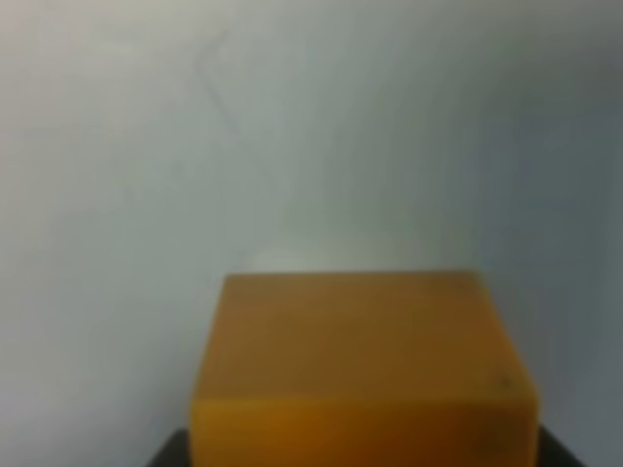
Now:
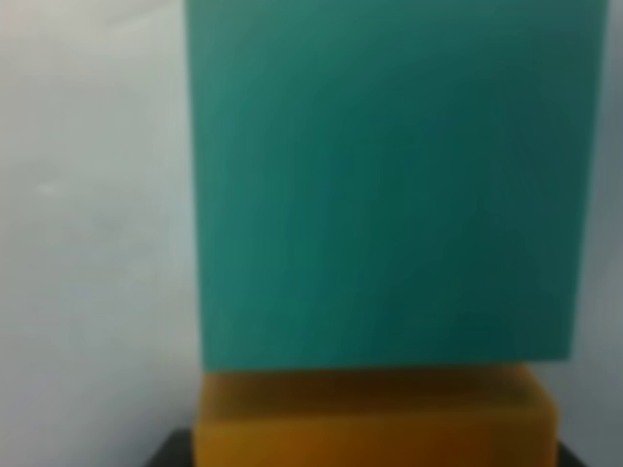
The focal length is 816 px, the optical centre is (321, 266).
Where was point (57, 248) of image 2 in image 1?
out of view
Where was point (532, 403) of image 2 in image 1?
moved
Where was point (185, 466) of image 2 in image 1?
on the gripper
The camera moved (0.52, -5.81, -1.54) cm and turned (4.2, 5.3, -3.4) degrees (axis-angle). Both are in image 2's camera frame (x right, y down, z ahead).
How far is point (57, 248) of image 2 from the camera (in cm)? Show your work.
Same point in image 1: out of view, so can't triangulate
Estimated depth ≈ 11.8 cm
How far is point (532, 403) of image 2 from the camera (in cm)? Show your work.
Same point in image 1: it moved, so can't triangulate
Estimated depth ≈ 9.9 cm
